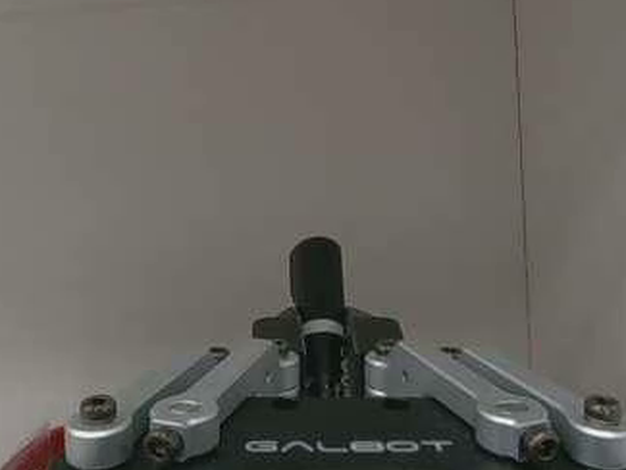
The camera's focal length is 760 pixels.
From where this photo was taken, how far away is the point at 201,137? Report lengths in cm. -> It's 33.8 cm away.
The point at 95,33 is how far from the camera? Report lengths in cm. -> Around 33.1 cm.
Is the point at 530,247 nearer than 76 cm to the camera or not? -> yes
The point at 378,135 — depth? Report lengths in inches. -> Looks like 13.3 in.
